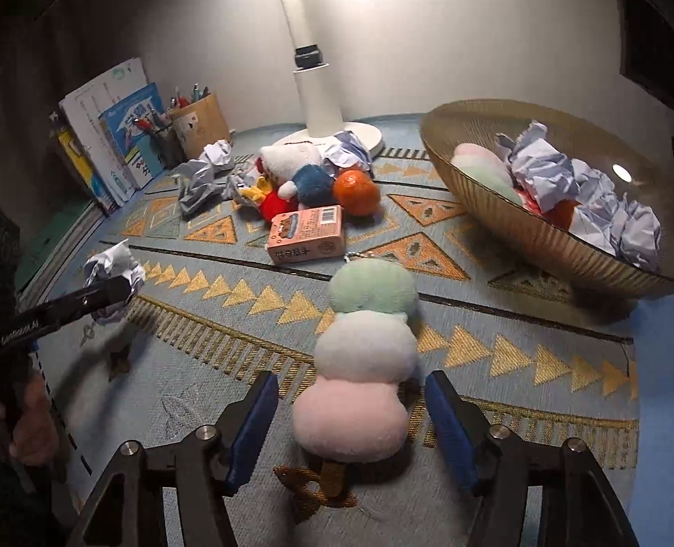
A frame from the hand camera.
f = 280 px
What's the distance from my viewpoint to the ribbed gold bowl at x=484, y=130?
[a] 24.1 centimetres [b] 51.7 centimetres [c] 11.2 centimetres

[a] 24.1 centimetres

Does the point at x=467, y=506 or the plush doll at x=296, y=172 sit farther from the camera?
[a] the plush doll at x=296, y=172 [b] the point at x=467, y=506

[a] the plush doll at x=296, y=172

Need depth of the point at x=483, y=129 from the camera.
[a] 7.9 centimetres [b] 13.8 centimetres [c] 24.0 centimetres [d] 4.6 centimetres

[c] 24.0 centimetres

